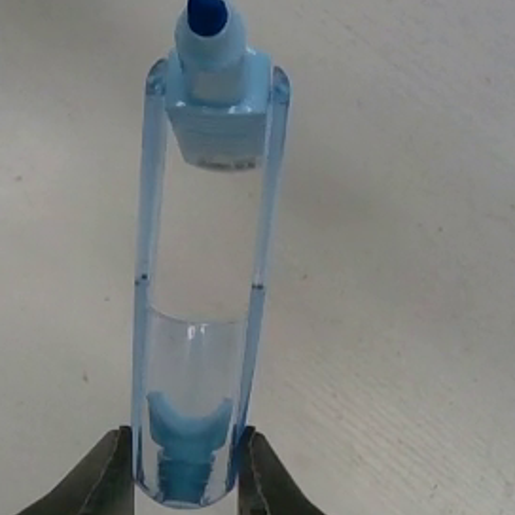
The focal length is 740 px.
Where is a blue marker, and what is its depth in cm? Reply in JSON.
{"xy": [220, 91], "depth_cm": 12.3}
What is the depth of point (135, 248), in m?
0.31
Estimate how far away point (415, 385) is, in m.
0.29
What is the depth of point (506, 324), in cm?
29.5
